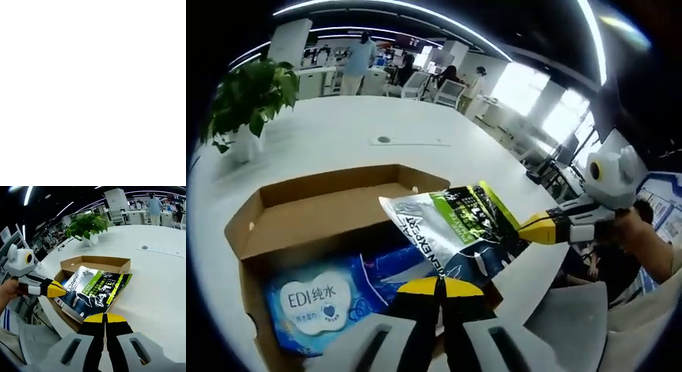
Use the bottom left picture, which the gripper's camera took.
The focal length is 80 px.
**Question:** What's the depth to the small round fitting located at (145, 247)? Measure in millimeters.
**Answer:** 381

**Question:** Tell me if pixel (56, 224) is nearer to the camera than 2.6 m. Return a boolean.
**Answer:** false

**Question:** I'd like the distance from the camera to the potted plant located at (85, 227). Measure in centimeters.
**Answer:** 53.0

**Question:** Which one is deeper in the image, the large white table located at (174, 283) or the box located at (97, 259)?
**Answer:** box

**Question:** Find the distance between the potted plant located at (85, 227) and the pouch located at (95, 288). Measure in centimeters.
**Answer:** 55.0

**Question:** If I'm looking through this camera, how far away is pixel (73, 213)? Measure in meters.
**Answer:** 4.870

